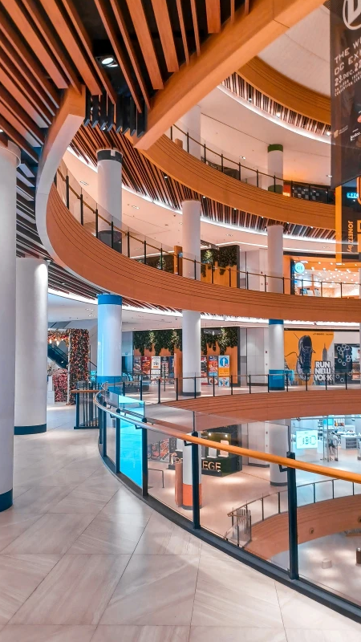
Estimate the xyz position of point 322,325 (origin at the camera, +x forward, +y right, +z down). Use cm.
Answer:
(2737, 740, 23)

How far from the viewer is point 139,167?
14.6m

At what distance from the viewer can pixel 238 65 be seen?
3613 millimetres

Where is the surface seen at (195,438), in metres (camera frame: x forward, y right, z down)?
(3.98, 0.11, 0.89)

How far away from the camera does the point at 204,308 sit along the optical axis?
659 inches

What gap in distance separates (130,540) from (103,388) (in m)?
5.74

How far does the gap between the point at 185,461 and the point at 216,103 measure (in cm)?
1608

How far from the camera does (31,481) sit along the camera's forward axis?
6.15 metres

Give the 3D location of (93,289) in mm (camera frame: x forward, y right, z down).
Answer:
(13671, -2273, -827)

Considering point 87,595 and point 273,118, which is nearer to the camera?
point 87,595

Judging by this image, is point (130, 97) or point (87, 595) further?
point (130, 97)

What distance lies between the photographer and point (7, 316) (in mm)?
5100

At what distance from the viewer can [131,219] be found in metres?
21.0

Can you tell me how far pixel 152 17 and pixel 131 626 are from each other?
3.85m

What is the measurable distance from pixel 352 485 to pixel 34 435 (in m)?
8.39

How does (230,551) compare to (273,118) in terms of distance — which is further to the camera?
(273,118)

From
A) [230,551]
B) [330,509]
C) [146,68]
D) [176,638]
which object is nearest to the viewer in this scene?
[176,638]

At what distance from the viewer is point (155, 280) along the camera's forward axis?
1419 centimetres

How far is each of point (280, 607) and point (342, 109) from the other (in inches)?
257

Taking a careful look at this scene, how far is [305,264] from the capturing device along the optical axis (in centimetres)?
2793

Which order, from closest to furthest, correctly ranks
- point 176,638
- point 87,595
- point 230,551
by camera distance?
1. point 176,638
2. point 87,595
3. point 230,551

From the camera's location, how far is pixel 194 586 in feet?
10.0

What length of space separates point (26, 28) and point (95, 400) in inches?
212
